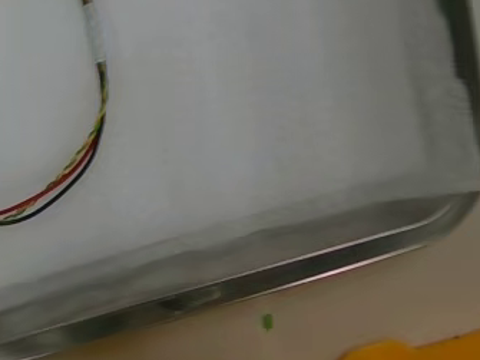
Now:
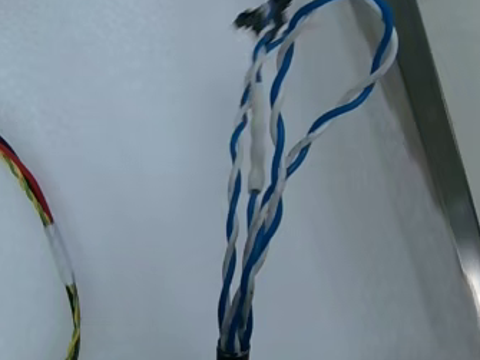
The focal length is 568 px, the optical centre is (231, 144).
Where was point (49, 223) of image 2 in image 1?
[88, 2]
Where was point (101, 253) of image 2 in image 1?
[131, 38]
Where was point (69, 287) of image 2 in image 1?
[100, 64]
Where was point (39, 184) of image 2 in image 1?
out of view
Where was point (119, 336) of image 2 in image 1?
[141, 120]
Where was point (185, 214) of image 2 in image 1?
[211, 10]
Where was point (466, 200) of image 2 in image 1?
[466, 1]
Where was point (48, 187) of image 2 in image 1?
out of view
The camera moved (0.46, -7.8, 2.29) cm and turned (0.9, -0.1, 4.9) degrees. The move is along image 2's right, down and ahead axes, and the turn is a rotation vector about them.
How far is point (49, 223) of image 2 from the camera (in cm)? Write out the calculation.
Match in image 1: (88, 2)
Lens distortion: small
With the camera's turn undone = (88, 2) rotated by (-0.9, 0.1, -4.9) degrees = (78, 24)
Parallax in y = 24 - 223 = -199 px
Pixels from centre = 24 - 144 = -120 px
Depth = (focal length · move down - pixels from centre · move ahead) / parallax = (568 · (-7.8) - (-120) · 2.29) / (-199) = (-4430.4 - (-274.8)) / (-199) = -4155.6 / (-199) = 20.9 cm
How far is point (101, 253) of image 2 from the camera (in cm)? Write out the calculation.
Match in image 1: (131, 38)
Lens distortion: small
With the camera's turn undone = (131, 38) rotated by (-0.9, 0.1, -4.9) degrees = (124, 56)
Parallax in y = 56 - 253 = -197 px
Pixels from centre = 56 - 144 = -88 px
Depth = (focal length · move down - pixels from centre · move ahead) / parallax = (568 · (-7.8) - (-88) · 2.29) / (-197) = (-4430.4 - (-201.52)) / (-197) = -4228.88 / (-197) = 21.5 cm
